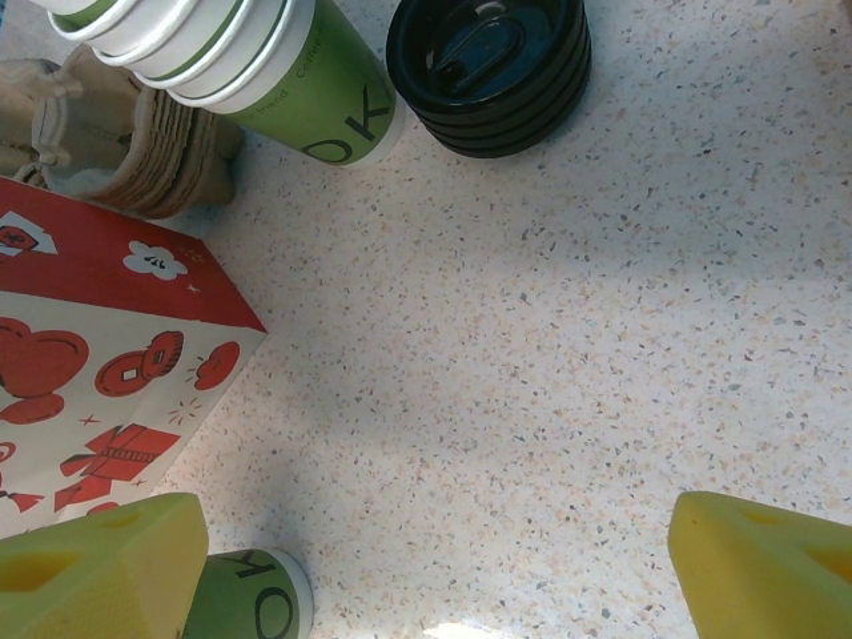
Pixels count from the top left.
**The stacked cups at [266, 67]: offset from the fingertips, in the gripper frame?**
2.8 inches to the left, then 2.9 inches up, then 7.0 inches forward.

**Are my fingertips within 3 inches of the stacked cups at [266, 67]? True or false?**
False.

